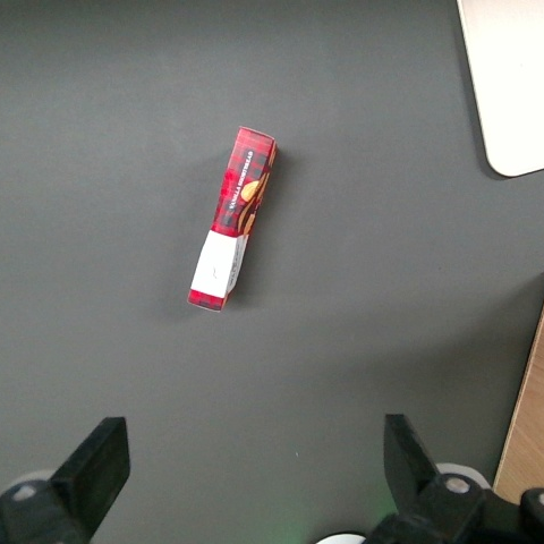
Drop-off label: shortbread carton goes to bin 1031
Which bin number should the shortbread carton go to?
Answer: Bin 1031
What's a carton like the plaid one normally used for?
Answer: Packaging shortbread cookies
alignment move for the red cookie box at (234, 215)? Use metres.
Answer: left by 0.046 and up by 0.065
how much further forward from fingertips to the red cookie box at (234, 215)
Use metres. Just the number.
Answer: 0.370
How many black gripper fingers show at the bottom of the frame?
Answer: Two
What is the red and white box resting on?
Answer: It's lying on a plain dark gray surface.
